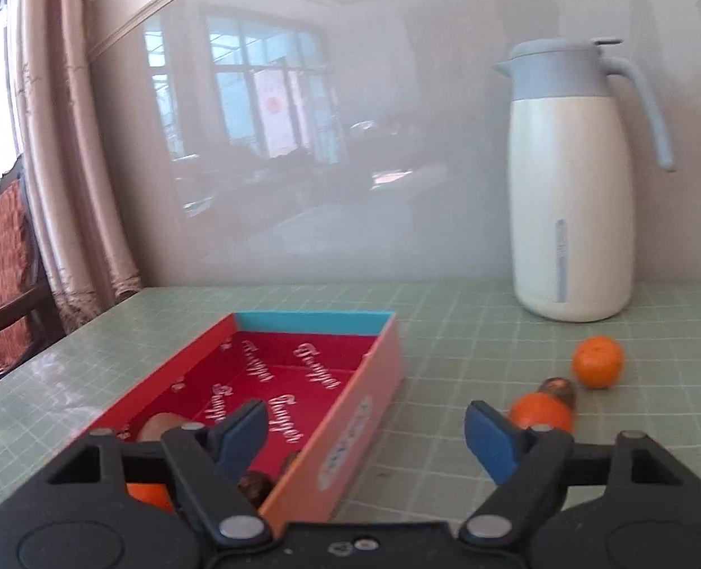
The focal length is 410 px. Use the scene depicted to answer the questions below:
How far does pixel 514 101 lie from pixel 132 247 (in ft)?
2.589

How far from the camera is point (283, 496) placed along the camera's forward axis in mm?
180

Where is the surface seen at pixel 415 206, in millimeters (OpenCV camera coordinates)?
(84, -101, 533)

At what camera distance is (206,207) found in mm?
692

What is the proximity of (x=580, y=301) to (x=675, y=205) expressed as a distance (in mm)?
196

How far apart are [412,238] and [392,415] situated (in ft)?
0.980

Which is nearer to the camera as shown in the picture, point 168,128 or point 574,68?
point 574,68

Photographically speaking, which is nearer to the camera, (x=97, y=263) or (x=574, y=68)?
(x=574, y=68)

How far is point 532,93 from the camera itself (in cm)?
32.3

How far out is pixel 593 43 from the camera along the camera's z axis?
0.284 m

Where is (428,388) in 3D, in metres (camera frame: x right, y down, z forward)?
(0.062, 0.083, 0.324)

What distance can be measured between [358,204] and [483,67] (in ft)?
0.814

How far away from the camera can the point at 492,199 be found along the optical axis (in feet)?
1.589

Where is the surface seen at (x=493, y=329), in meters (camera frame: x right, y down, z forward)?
(0.137, 0.043, 0.387)

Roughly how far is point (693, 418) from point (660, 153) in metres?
0.229

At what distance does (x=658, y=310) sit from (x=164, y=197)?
2.602ft

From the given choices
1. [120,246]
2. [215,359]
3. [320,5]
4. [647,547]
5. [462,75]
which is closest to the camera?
[647,547]

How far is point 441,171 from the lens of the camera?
0.501 metres

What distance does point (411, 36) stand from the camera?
0.450 metres

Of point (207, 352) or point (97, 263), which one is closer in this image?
point (207, 352)

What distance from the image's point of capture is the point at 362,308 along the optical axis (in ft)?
1.598

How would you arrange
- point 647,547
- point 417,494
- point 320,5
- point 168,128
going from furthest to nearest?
point 168,128, point 320,5, point 417,494, point 647,547

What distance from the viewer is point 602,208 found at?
1.044 feet
